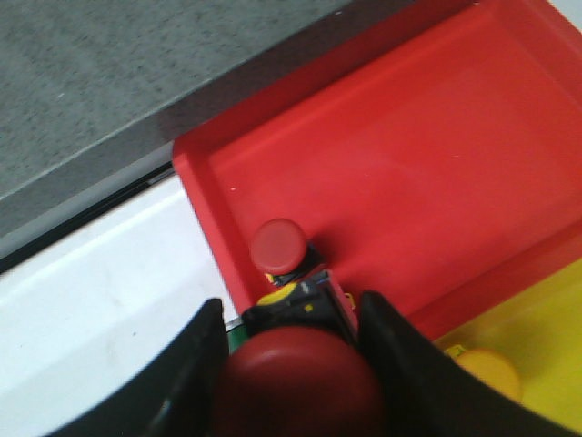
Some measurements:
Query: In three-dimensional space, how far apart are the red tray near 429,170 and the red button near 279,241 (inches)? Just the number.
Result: 5.9
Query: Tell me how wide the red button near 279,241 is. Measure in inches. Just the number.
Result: 1.5
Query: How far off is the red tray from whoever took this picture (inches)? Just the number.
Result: 14.2
